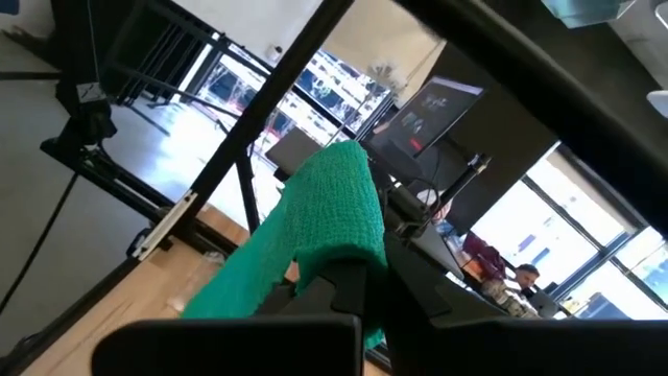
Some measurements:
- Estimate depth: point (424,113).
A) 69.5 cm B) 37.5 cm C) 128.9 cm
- C)
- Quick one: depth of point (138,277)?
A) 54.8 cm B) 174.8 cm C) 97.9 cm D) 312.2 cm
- A)
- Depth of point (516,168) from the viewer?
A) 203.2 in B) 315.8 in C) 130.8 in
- C)
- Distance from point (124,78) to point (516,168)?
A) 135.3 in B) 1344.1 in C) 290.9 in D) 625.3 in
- A)
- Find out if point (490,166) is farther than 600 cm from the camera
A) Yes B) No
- B)
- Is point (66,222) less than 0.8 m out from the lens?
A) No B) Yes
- A)
